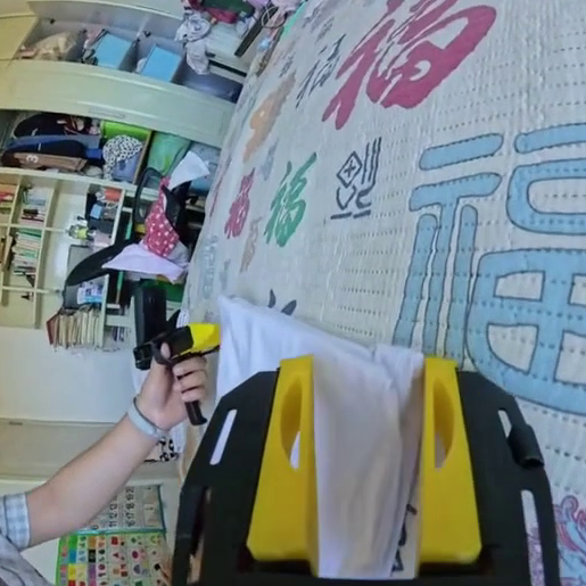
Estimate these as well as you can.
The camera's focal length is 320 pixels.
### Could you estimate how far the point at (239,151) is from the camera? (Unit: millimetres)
613

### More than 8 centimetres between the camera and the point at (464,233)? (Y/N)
Y

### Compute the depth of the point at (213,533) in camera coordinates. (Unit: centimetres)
6

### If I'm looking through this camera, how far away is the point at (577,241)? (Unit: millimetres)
82

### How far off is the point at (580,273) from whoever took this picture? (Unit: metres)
0.08

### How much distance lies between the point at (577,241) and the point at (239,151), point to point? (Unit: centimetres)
62

